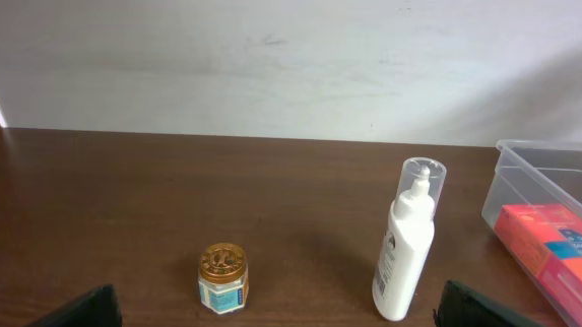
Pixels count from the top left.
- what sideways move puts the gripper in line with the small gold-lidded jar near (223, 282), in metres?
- 0.047 m to the left.
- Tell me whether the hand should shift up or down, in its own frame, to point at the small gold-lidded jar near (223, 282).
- Down.
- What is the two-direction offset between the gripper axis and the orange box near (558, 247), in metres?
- 0.253 m to the right, 0.112 m down.
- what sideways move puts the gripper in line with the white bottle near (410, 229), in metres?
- 0.093 m to the right.
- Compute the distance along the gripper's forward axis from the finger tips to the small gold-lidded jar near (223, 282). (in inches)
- 5.2 in.
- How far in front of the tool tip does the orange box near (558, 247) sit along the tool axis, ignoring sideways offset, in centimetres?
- 17.3 cm.
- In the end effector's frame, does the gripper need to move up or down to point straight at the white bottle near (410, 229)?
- Down.
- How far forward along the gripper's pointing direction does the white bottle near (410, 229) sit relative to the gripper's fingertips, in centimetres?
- 13.0 cm.
